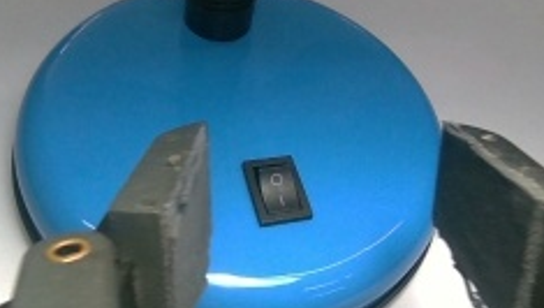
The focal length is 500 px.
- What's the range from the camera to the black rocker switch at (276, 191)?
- approx. 13.9 cm
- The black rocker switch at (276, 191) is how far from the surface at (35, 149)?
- approx. 6.8 cm
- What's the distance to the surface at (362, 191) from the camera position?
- approx. 14.6 cm
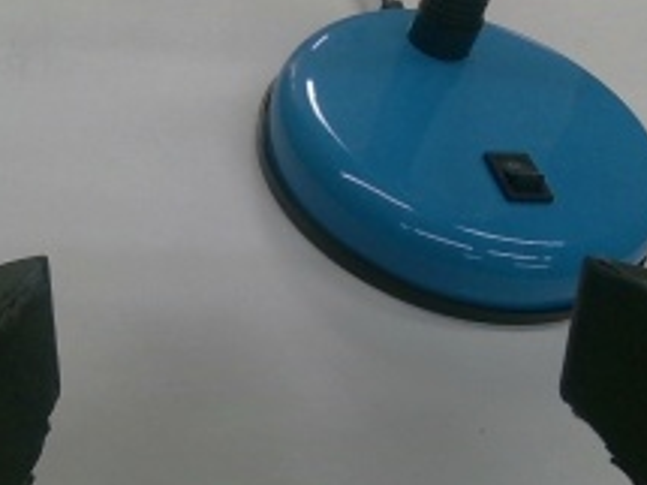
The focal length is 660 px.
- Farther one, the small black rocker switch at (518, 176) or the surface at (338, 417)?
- the small black rocker switch at (518, 176)
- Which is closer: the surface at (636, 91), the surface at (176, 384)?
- the surface at (176, 384)
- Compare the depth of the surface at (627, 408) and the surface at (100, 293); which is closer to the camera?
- the surface at (627, 408)
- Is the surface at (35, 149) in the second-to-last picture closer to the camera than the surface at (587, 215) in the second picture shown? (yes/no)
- yes
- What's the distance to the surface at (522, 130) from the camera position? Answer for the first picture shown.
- approx. 20.8 cm
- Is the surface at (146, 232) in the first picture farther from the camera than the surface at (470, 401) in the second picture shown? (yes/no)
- no
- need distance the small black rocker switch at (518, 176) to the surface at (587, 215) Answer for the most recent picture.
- approx. 2.4 cm
